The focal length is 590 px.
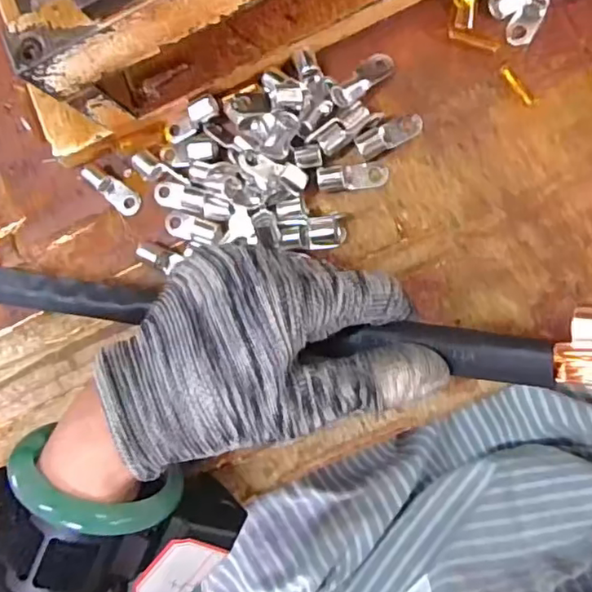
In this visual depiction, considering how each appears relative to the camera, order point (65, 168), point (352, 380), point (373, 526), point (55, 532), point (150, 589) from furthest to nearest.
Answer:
point (373, 526) → point (65, 168) → point (150, 589) → point (55, 532) → point (352, 380)

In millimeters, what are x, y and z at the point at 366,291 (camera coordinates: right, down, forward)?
(25, -2, 208)

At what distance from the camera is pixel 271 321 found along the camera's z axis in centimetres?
19.8

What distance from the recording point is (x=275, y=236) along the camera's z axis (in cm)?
26.9

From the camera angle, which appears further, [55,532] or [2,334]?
[2,334]

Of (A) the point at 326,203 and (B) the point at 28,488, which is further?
(A) the point at 326,203

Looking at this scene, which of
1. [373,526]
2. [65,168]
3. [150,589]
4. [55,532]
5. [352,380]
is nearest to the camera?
[352,380]

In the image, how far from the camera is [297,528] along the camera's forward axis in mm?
385

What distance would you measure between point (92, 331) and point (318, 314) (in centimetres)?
15.2

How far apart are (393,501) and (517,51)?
277mm

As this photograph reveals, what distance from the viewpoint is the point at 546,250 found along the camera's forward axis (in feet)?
0.851

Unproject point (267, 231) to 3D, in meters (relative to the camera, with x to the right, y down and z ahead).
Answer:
(-0.013, -0.030, 0.269)

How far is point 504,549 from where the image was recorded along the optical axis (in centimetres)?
34.6

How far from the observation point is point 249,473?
28.5 centimetres

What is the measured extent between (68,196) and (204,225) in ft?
0.257

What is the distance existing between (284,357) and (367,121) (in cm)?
12.7

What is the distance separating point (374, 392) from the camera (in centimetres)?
20.3

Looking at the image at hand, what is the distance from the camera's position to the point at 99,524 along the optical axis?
234 millimetres

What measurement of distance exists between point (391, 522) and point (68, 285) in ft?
0.824

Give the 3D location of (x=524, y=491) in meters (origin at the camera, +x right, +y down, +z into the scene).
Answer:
(0.144, 0.123, 0.363)

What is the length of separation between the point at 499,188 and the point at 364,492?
8.87 inches

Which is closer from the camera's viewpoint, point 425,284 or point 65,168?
point 425,284

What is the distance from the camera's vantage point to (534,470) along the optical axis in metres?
0.373
